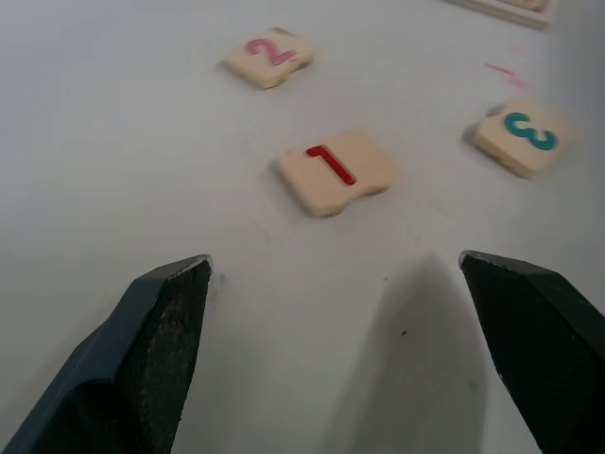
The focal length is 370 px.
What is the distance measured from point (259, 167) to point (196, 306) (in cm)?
5.8

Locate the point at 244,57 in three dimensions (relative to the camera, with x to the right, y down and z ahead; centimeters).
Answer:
(-2.5, -7.4, 16.3)

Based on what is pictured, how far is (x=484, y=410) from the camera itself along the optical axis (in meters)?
0.09

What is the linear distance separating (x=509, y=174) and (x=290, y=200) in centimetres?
8.2

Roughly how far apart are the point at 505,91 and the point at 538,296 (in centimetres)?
12.8

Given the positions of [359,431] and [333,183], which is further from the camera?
[333,183]

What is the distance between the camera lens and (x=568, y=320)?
0.06m

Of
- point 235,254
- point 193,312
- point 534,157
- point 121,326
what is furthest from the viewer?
point 534,157

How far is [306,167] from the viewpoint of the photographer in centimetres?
12.9

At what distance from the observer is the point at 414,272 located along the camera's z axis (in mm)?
110

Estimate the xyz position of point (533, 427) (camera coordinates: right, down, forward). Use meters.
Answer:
(0.045, 0.039, 0.071)

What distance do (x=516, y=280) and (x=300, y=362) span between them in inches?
2.11

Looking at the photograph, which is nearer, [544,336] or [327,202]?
[544,336]

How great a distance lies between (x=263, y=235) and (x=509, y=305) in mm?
68

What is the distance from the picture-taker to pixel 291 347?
96 mm

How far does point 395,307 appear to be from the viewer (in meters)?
0.10

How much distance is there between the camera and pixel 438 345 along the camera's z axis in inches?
3.88

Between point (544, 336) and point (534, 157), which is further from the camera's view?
point (534, 157)

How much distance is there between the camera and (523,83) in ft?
0.55

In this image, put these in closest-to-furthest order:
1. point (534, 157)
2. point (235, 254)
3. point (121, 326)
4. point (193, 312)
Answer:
point (121, 326)
point (193, 312)
point (235, 254)
point (534, 157)

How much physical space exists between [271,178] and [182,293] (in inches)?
2.30

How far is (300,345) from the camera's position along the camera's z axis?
0.10 meters

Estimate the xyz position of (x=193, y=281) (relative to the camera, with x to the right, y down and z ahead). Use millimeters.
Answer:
(-25, 13, 87)
